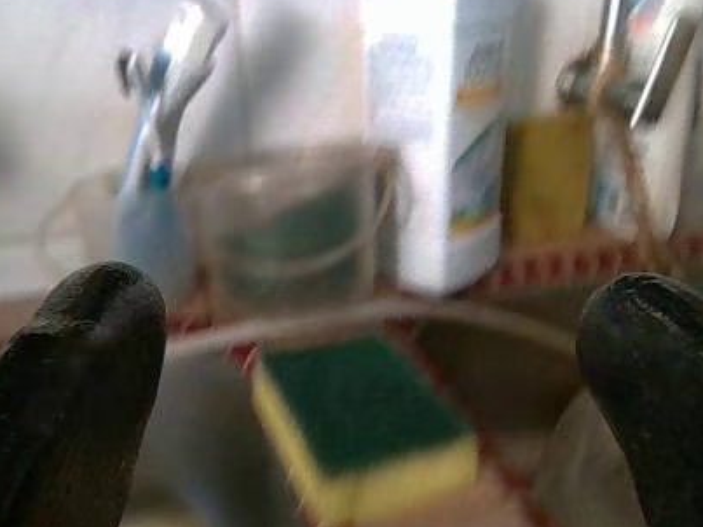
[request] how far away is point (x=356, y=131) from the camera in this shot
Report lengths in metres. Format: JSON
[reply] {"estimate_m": 0.494}
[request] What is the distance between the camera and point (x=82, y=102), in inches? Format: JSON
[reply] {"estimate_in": 16.9}
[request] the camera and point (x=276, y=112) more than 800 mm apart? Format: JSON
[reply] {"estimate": false}
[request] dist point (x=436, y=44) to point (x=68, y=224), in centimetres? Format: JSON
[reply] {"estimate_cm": 26.0}
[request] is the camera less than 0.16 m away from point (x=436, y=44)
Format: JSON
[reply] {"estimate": false}
